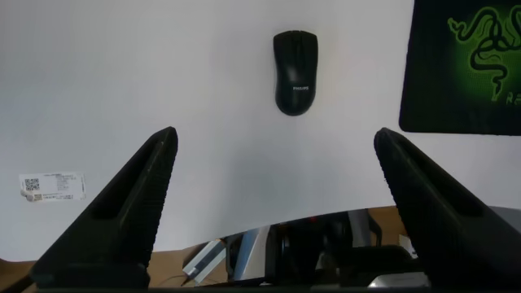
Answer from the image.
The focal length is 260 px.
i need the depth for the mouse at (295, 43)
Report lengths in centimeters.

33.2 cm, roughly.

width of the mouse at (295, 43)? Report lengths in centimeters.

Something like 5.0 cm.

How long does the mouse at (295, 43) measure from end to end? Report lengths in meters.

0.108 m end to end.

